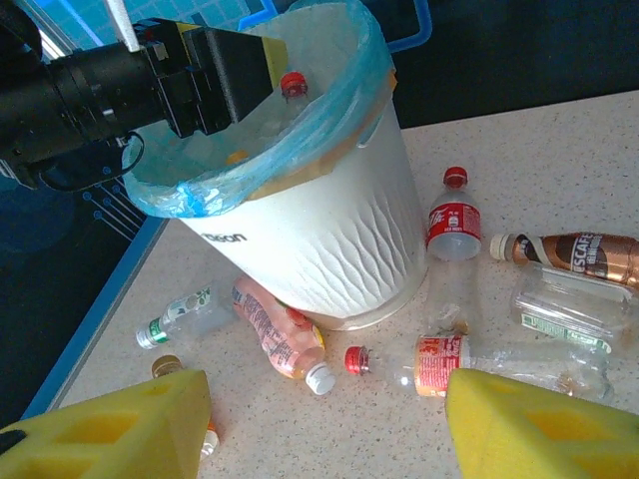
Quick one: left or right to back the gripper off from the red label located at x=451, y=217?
left
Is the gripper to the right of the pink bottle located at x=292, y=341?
yep
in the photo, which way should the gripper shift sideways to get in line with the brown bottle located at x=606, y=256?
right
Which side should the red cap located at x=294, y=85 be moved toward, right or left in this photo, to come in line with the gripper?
right
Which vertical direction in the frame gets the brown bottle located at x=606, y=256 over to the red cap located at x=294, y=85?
up
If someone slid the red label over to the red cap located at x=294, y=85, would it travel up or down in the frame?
up
